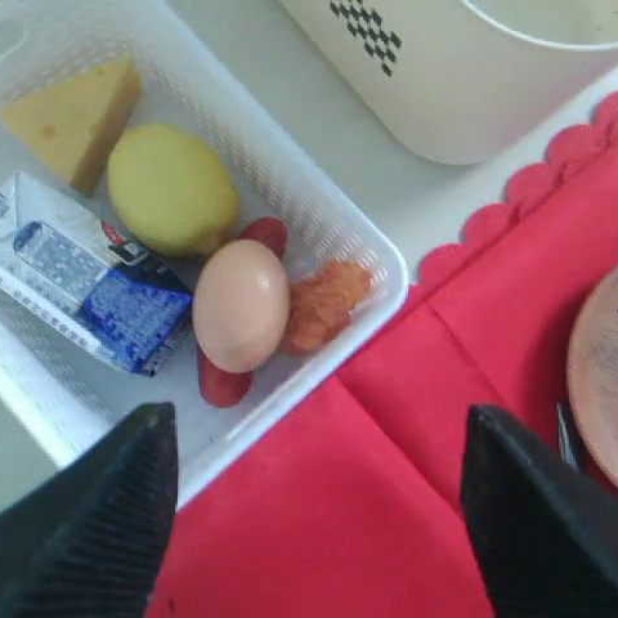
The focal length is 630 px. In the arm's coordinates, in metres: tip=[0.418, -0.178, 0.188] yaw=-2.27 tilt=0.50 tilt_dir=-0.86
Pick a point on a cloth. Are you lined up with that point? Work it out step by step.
Cloth: pixel (335, 520)
Where the gripper would land: (295, 407)
Gap right in the picture ≈ 0.023 m
Gap up in the picture ≈ -0.059 m
Picture right, in the arm's axes = (cos(yaw), sin(yaw)) = (cos(-2.27), sin(-2.27)) = (-0.644, -0.765)
Picture up, in the arm's axes = (-sin(yaw), cos(yaw)) = (0.765, -0.644)
Move = gap right × picture right + gap up × picture up = 0.023 × (-0.644, -0.765) + (-0.059) × (0.765, -0.644) = (-0.060, 0.020) m
Target = tip + move = (0.418, -0.178) + (-0.060, 0.020) = (0.358, -0.158) m
Distance to move = √((-0.060)² + 0.020²) = 0.063 m
Lined up (within 0.02 m)? 0.063 ≥ 0.02, so no
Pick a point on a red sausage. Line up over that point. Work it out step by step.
Red sausage: pixel (223, 389)
Where the gripper would land: (295, 407)
Gap right in the picture ≈ -0.031 m
Gap up in the picture ≈ 0.004 m
Picture right, in the arm's axes = (cos(yaw), sin(yaw)) = (cos(-2.27), sin(-2.27)) = (-0.644, -0.765)
Picture up, in the arm's axes = (-sin(yaw), cos(yaw)) = (0.765, -0.644)
Move = gap right × picture right + gap up × picture up = -0.031 × (-0.644, -0.765) + 0.004 × (0.765, -0.644) = (0.023, 0.021) m
Target = tip + move = (0.418, -0.178) + (0.023, 0.021) = (0.441, -0.157) m
Distance to move = √(0.023² + 0.021²) = 0.031 m
Lined up before the move (within 0.02 m)? 0.031 ≥ 0.02, so no
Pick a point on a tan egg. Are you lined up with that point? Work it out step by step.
Tan egg: pixel (242, 290)
Where the gripper would land: (295, 407)
Gap right in the picture ≈ -0.022 m
Gap up in the picture ≈ 0.046 m
Picture right, in the arm's axes = (cos(yaw), sin(yaw)) = (cos(-2.27), sin(-2.27)) = (-0.644, -0.765)
Picture up, in the arm's axes = (-sin(yaw), cos(yaw)) = (0.765, -0.644)
Move = gap right × picture right + gap up × picture up = -0.022 × (-0.644, -0.765) + 0.046 × (0.765, -0.644) = (0.049, -0.013) m
Target = tip + move = (0.418, -0.178) + (0.049, -0.013) = (0.467, -0.191) m
Distance to move = √(0.049² + (-0.013)²) = 0.051 m
Lined up (within 0.02 m)? 0.051 ≥ 0.02, so no
